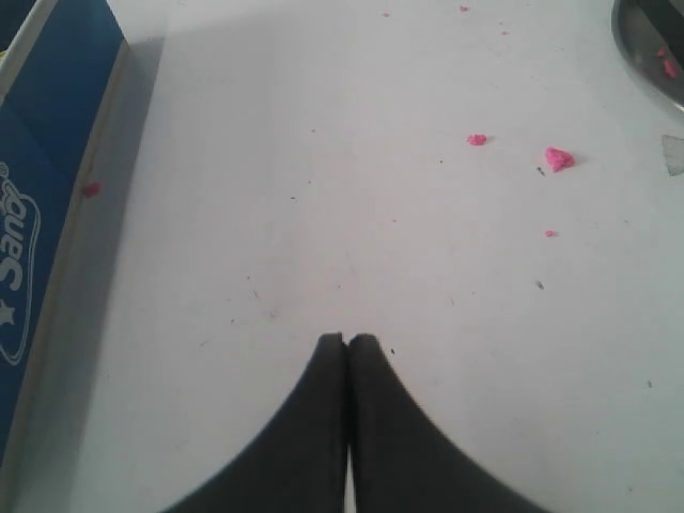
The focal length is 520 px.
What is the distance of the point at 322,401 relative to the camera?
0.086 meters

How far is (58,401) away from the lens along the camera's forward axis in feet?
0.798

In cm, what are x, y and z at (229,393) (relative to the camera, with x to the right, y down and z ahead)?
(-4.9, 7.0, 23.2)

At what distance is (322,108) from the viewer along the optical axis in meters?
0.363

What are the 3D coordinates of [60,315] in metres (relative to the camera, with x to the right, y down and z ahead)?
(-0.146, 0.043, 0.277)

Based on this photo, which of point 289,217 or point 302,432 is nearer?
point 302,432

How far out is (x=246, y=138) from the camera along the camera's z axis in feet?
1.166

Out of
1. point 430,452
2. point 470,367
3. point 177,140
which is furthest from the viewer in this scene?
point 177,140

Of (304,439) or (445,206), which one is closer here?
(304,439)

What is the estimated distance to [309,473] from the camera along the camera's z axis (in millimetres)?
67

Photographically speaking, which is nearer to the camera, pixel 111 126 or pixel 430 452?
pixel 430 452

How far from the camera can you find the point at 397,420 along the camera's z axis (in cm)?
8.1

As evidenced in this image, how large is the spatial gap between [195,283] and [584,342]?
0.188 m

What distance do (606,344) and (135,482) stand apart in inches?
7.87

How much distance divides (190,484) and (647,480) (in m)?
0.168

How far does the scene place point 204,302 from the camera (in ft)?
0.878

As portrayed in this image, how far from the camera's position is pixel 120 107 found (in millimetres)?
409

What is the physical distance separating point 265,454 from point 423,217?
8.72 inches

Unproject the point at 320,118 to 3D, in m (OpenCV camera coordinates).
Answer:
(-0.013, -0.078, 0.356)

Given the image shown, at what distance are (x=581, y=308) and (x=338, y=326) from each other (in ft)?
0.356

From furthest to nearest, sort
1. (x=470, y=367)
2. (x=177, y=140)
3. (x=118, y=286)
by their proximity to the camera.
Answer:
1. (x=177, y=140)
2. (x=118, y=286)
3. (x=470, y=367)

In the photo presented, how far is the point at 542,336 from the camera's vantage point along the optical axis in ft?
0.746

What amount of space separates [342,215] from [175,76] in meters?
0.220
